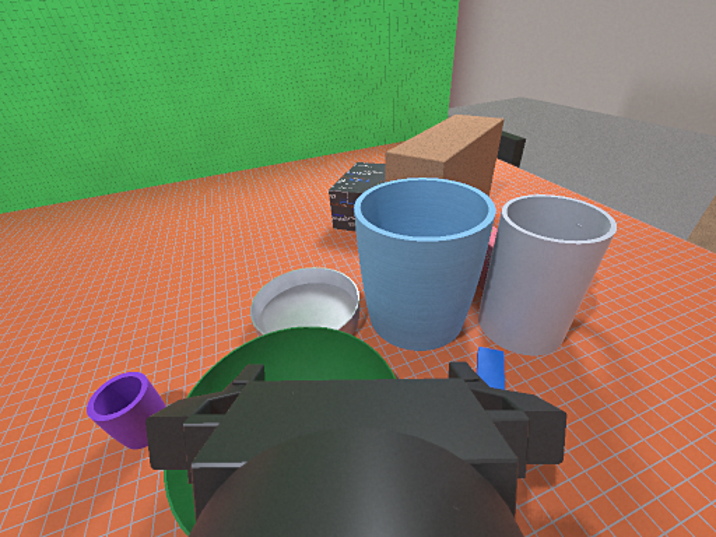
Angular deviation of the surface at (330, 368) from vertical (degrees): 40
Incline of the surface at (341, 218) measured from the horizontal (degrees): 90
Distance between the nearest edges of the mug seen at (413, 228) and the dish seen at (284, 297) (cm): 0.5
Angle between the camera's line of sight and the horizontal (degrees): 37
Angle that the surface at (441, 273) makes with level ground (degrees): 89
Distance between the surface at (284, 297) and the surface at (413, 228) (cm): 13.4
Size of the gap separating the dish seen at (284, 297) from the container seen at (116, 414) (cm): 7.4
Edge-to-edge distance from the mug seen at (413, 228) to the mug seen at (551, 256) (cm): 0.6
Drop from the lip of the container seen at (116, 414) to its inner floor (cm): 3.3
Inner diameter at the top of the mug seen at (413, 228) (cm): 8.5
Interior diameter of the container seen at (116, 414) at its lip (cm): 2.5
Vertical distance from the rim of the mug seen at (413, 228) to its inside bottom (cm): 10.3
